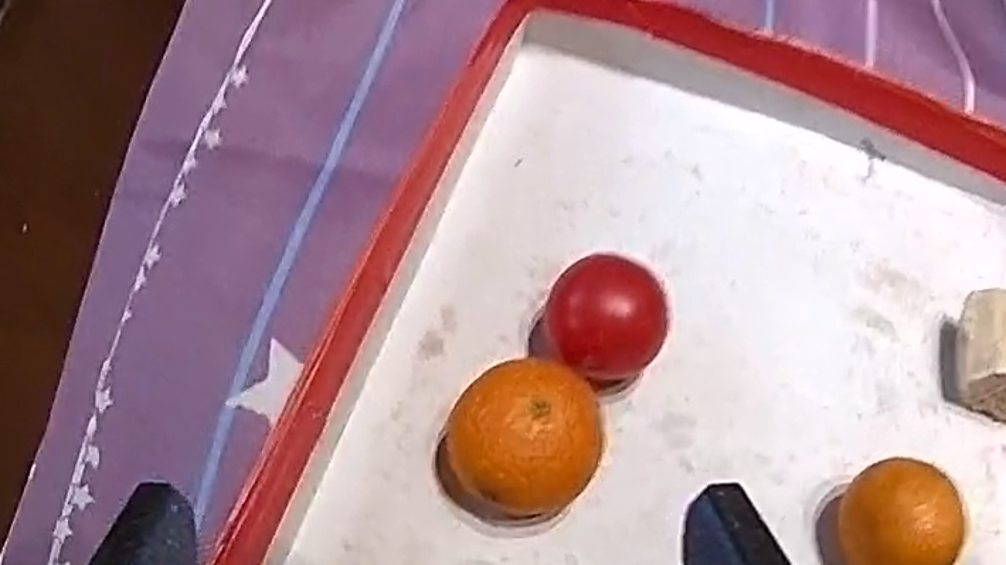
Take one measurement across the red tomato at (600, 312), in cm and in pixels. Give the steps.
Real span ≈ 3.1 cm
Edges: (555, 281), (658, 351)
Apparent span = sqrt((658 - 555)^2 + (351 - 281)^2) = 125 px
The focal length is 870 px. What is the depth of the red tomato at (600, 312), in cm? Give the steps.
Depth = focal length * real span / apparent span = 870 * 3.1 / 125 = 21.6 cm
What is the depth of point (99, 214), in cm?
28.6
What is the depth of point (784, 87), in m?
0.27
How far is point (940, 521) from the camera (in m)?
0.17
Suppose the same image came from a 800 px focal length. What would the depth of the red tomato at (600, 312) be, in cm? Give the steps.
Depth = focal length * real span / apparent span = 800 * 3.1 / 125 = 19.8 cm
